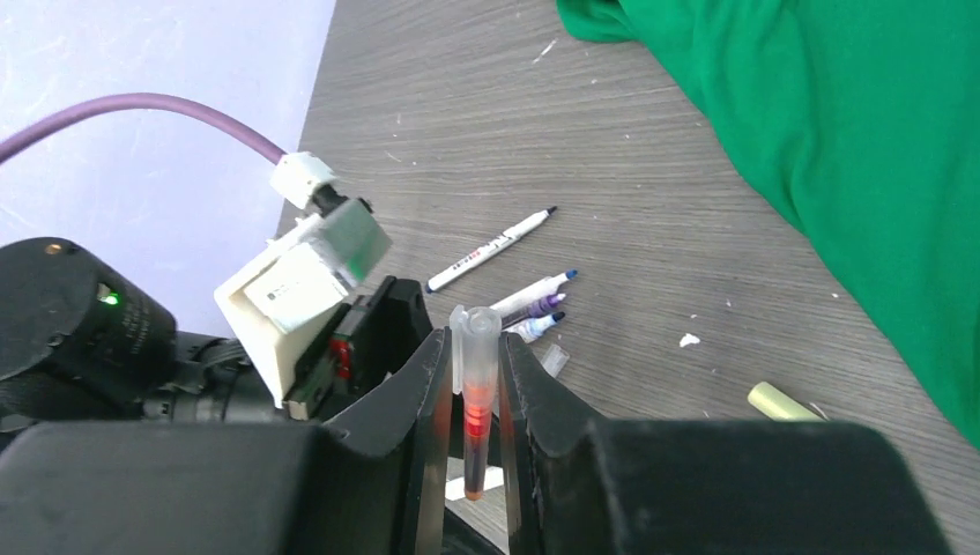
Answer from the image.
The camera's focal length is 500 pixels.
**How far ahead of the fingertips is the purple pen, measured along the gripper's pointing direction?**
roughly 11.2 cm

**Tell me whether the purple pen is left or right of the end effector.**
right

